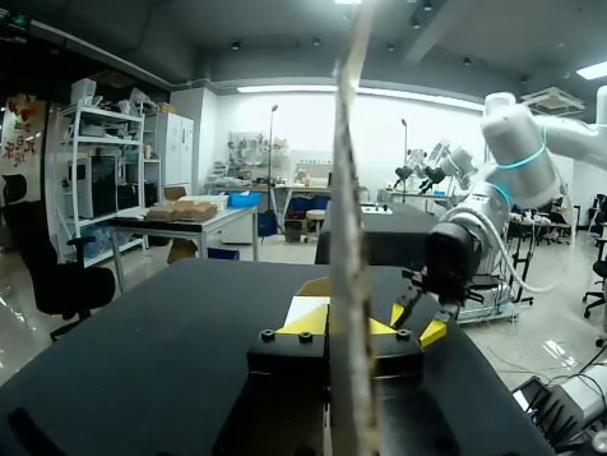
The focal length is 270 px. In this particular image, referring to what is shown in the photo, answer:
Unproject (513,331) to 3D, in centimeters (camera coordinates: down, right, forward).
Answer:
(77.5, 145.8, 137.4)

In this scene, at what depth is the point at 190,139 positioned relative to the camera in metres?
4.08

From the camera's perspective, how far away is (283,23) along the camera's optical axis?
10.562ft

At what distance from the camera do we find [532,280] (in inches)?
82.08

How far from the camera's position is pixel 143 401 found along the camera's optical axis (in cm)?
24.1

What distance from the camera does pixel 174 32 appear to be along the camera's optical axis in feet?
9.84

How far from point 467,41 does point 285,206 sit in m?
4.15

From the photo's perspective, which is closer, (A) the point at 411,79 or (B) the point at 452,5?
(B) the point at 452,5

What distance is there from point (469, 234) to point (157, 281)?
2.233ft

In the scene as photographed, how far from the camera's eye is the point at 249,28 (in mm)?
3357

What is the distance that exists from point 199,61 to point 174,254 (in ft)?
12.96

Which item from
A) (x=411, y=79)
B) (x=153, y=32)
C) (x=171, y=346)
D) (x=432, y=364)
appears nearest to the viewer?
(x=432, y=364)

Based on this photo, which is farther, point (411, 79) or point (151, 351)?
point (411, 79)

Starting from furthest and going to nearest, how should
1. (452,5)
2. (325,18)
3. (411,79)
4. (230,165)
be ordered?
(230,165)
(411,79)
(325,18)
(452,5)

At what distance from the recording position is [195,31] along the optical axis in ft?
10.68

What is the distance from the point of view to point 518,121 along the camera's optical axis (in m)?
0.31

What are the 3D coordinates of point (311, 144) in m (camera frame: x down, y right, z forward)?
(-1.491, 0.133, 4.680)

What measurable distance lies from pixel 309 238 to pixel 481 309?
274.6cm

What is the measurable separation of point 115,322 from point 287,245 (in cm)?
328.6

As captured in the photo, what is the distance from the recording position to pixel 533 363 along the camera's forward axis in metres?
1.01

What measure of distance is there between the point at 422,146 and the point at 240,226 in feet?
11.72

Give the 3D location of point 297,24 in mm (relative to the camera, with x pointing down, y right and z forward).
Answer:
(-3085, -184, 3255)

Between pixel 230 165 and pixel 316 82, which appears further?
pixel 230 165
